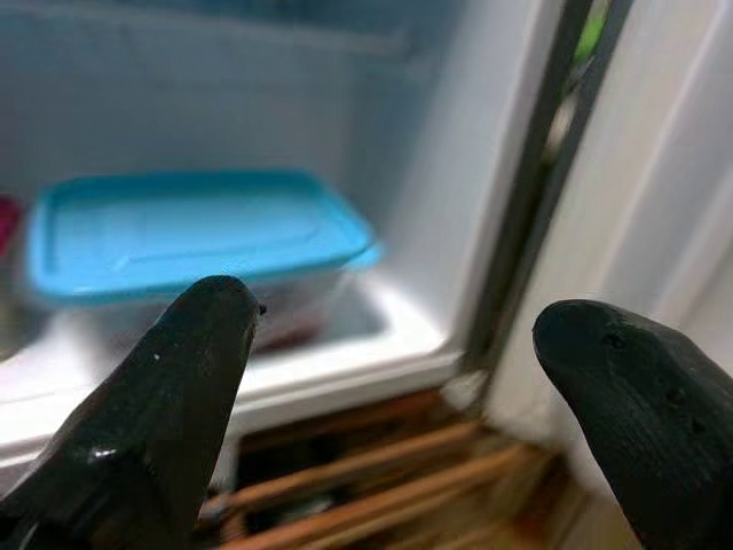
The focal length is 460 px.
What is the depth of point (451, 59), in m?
0.289
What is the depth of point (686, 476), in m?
0.063
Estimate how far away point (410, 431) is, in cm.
32.8
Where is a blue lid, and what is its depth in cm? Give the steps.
Location: (110, 237)
Edges: (28, 243), (366, 224)
Span in pixels = sqrt((366 - 28)**2 + (243 - 224)**2) = 339 px
Actual span ~ 19.6 cm
Distance from the camera = focal length * actual span / span in pixels = 460 * 19.6 / 339 = 26.6 cm
